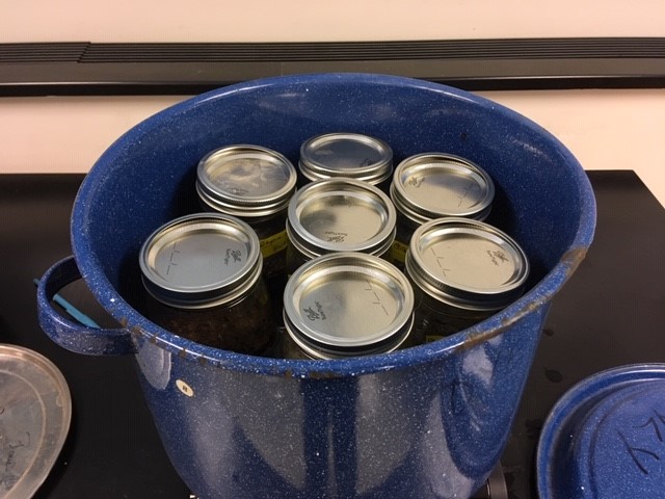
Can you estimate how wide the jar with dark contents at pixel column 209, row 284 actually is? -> ~82 mm
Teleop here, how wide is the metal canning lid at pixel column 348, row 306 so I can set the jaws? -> ~79 mm
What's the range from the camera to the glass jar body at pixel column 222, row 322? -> ~589 mm
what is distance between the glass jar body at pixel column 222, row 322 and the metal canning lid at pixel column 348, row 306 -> ~80 mm
